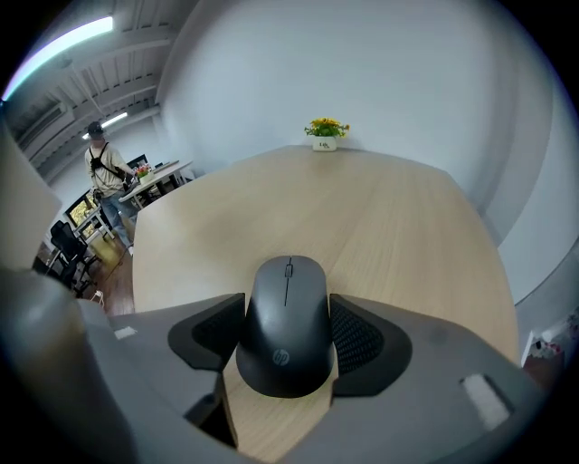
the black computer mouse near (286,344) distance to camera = 6.6 cm
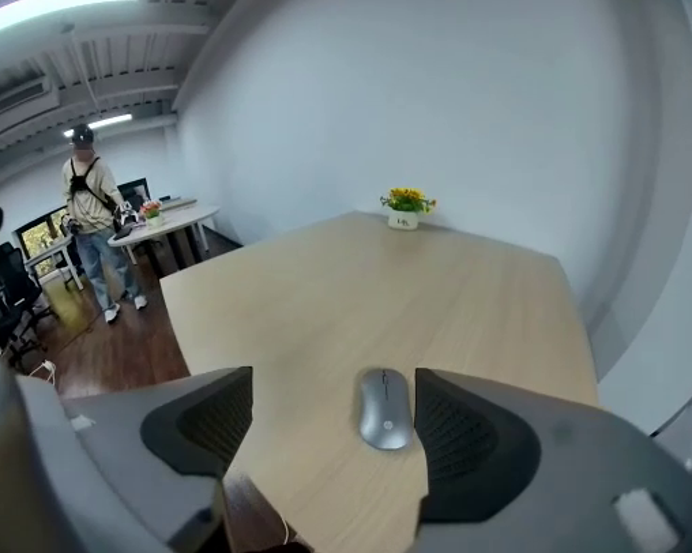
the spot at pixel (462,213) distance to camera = 77.6 cm
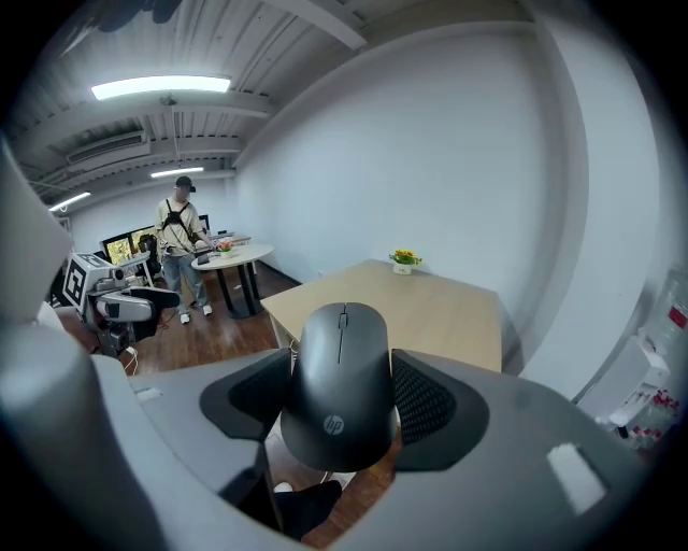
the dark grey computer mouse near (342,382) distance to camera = 7.5 cm
